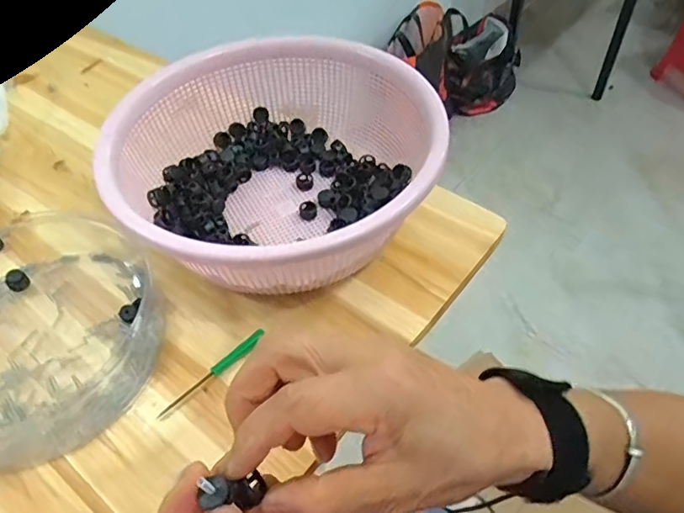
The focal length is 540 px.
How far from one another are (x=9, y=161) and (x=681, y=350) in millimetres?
1395

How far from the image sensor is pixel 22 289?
463 mm

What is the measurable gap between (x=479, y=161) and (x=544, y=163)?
0.20 m

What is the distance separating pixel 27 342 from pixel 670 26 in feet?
7.65

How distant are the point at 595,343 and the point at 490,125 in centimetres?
72.6

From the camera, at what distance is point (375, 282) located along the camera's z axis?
0.46m

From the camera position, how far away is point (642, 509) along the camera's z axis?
30.0cm

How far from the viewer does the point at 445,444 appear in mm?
217

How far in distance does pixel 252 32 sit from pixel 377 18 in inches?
17.58

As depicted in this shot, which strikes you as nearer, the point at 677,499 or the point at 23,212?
the point at 677,499

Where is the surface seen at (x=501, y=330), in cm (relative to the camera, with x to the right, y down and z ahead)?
(40.6, 18.9, 135.7)

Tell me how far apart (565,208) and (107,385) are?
1545mm

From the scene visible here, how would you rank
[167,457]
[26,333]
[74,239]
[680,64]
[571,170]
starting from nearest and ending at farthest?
[167,457]
[26,333]
[74,239]
[571,170]
[680,64]

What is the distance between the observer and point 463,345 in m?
1.36

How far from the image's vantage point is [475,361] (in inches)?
49.90

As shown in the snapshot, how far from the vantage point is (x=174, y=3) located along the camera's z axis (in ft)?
6.02

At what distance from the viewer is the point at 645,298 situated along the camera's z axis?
1294mm

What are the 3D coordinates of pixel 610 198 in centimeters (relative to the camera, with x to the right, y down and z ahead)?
(80.3, -17.2, 160.1)

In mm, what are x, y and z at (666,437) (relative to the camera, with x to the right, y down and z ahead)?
(178, 99, 293)

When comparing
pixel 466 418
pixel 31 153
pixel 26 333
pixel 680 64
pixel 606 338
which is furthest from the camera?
pixel 680 64

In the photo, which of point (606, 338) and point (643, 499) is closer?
point (643, 499)

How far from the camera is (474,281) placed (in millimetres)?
1363
